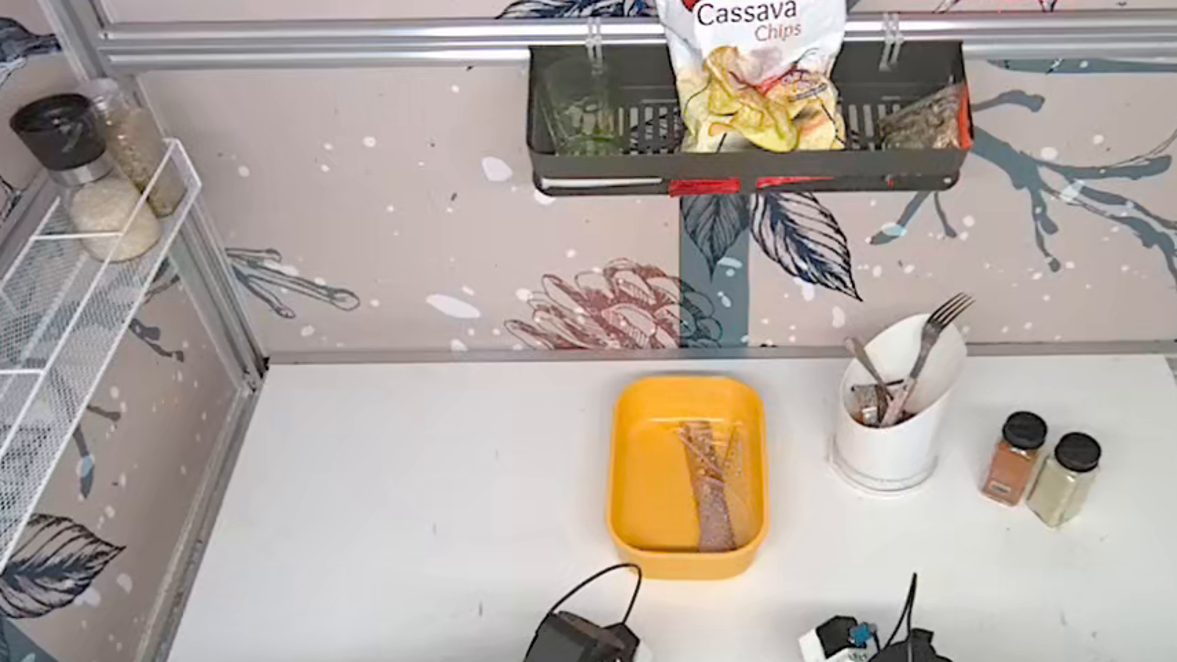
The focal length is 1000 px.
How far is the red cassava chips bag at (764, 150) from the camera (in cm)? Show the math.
Endpoints: (687, 153), (841, 147)
Physical span ≈ 13.8 cm
Span in pixels = √((841 - 687)² + (153 - 147)²) = 154 px
Distance = focal length · physical span / span in pixels = 1000 · 13.8 / 154 = 89.6 cm
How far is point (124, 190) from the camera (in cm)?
85.6
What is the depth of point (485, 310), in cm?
124.0
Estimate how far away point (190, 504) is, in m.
1.149
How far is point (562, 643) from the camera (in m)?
0.724
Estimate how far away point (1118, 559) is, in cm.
104.4
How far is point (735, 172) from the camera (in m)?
0.907
